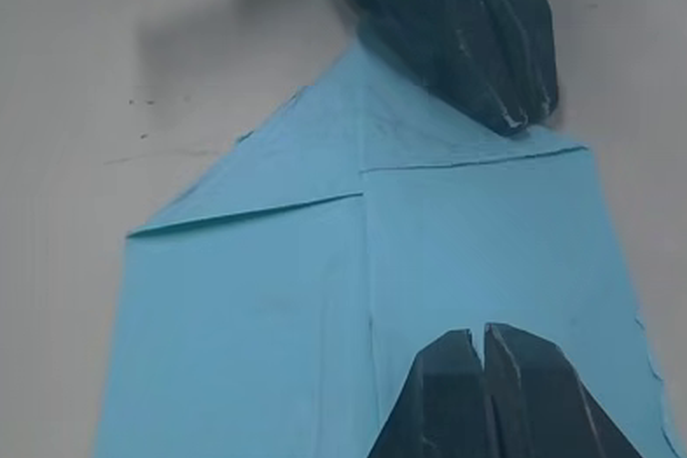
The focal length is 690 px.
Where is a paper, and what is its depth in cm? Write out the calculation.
Position in the image: (371, 224)
Endpoints: (109, 379), (632, 292)
Apparent size = √((632 − 109)² + (379 − 292)²) = 530 px
Real size ≈ 8.8 cm
Distance from the camera = focal length × real size / apparent size = 690 × 8.8 / 530 = 11.5 cm
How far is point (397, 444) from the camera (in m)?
0.070
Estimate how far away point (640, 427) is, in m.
0.101
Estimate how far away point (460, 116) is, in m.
0.137
